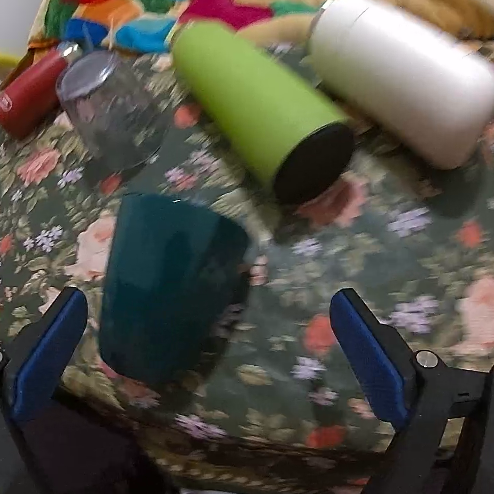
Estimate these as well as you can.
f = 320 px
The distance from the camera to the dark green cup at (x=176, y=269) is 0.132 metres.
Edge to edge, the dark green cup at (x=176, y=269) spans 0.062 metres.
